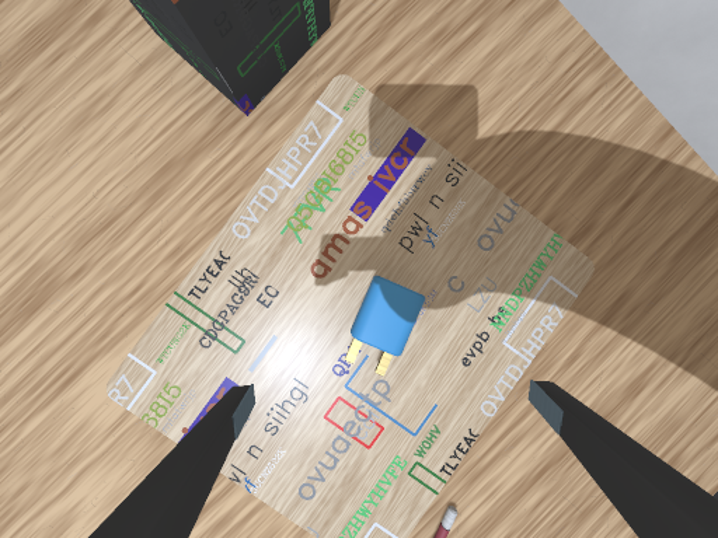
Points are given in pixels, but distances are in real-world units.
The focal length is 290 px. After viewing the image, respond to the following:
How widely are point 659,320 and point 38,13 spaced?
49.3 cm

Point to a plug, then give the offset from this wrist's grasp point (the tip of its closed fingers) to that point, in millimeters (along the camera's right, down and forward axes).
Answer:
[384, 320], offset (5, -12, 78)

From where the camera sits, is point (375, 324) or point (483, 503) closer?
point (375, 324)

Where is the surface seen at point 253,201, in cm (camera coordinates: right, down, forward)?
(-7.4, -4.8, 20.5)

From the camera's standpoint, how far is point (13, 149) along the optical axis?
0.199 meters

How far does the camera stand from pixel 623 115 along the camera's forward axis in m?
0.219

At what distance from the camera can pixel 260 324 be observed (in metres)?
0.206

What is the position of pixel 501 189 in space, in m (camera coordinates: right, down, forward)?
(0.104, -0.058, 0.215)

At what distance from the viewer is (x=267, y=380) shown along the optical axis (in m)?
0.206

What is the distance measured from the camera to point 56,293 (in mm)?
201

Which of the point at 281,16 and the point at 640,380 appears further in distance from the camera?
the point at 640,380

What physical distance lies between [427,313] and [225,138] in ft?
0.620

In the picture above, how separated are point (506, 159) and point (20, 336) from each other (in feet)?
1.189

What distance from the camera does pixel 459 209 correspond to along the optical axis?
0.695 ft

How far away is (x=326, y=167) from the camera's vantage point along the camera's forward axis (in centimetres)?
20.7

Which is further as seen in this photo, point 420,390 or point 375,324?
point 420,390

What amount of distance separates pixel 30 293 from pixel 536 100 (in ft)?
1.253

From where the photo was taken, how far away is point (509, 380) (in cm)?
21.4
